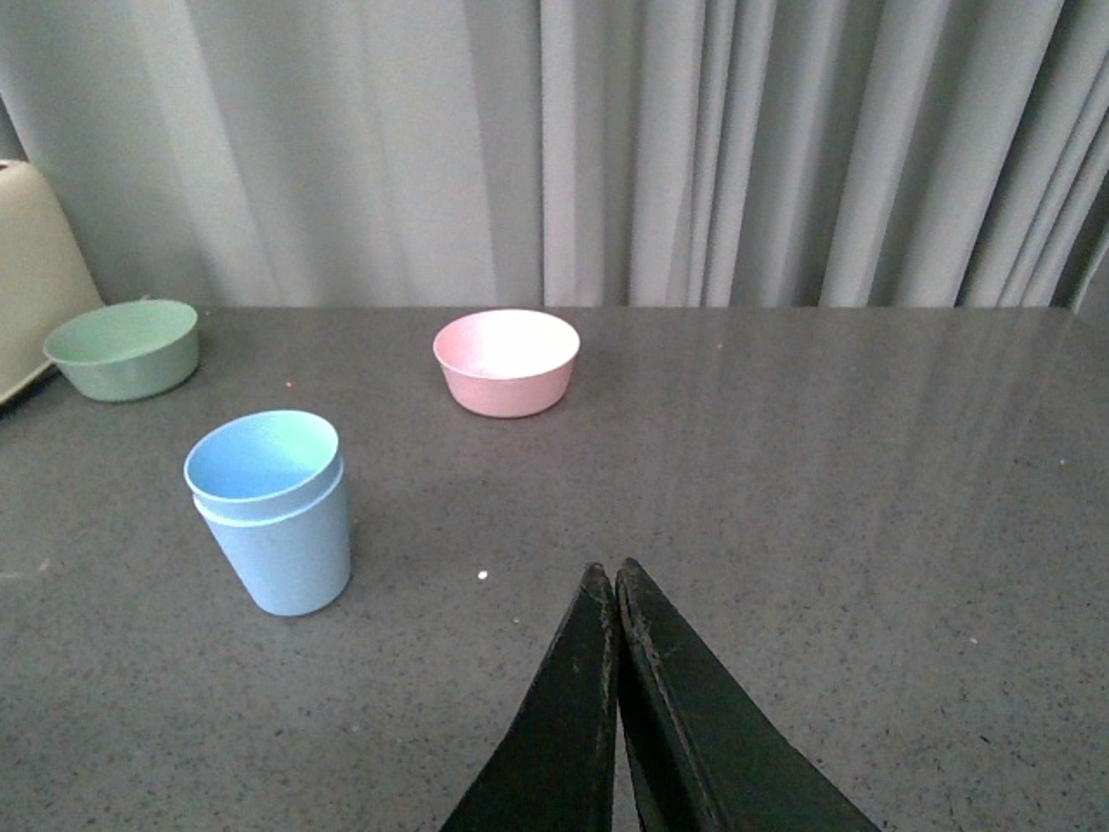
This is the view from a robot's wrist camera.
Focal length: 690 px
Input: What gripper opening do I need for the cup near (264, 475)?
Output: I'd put it at 68 mm.
